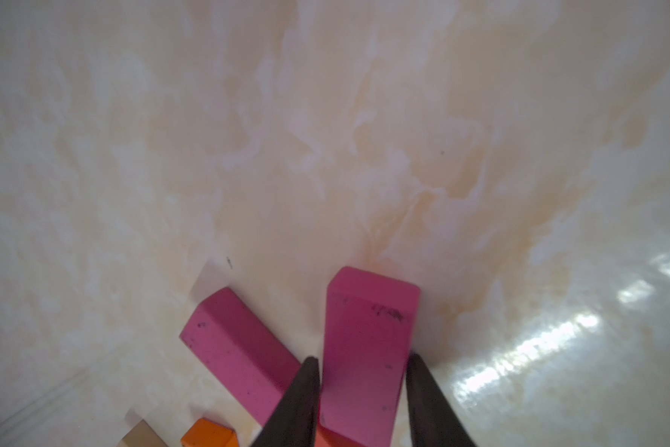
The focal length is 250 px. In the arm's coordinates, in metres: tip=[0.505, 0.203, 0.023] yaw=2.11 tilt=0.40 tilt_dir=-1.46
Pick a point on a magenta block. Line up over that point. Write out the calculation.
Magenta block: at (373, 303)
Where the gripper would land: (359, 371)
Gap right in the picture ≈ 0.007 m
Gap up in the picture ≈ 0.033 m
Picture right, in the arm's axes = (cos(yaw), sin(yaw)) = (cos(2.11), sin(2.11)) = (-0.513, 0.858)
Picture up, in the arm's axes = (-sin(yaw), cos(yaw)) = (-0.858, -0.513)
Move = gap right × picture right + gap up × picture up = 0.007 × (-0.513, 0.858) + 0.033 × (-0.858, -0.513) = (-0.032, -0.011) m
Goal = tip + move = (0.505, 0.203) + (-0.032, -0.011) = (0.473, 0.192) m
Length of the move = √((-0.032)² + (-0.011)²) = 0.034 m
Lined up to begin with (within 0.02 m)? 0.034 ≥ 0.02, so no
